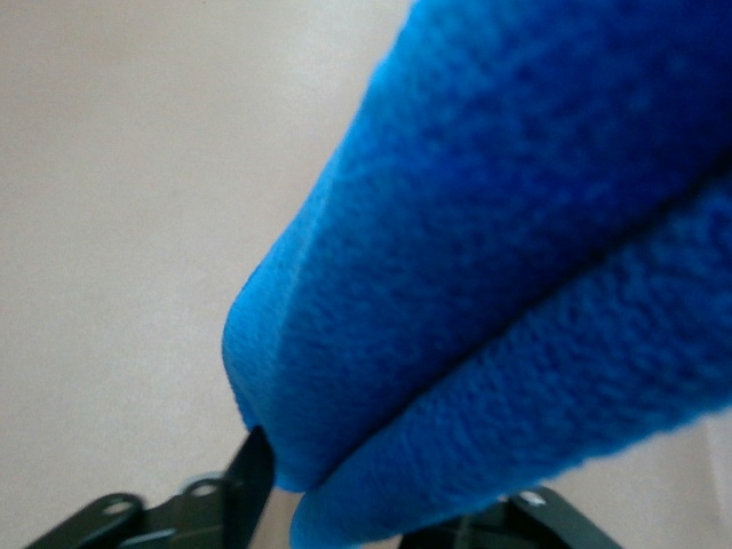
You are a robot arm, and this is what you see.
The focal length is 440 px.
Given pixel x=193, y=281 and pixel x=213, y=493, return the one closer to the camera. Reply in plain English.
Pixel x=213, y=493 is nearer the lens.

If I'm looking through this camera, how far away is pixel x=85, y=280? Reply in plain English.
Maybe 0.312 m.

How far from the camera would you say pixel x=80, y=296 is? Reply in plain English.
Somewhere near 0.306 m.

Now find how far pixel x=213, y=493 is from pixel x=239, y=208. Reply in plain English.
Approximately 0.302 m.

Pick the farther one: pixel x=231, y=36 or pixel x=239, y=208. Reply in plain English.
Pixel x=231, y=36, by depth.

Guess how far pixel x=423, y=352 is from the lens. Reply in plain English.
Looks like 0.082 m.

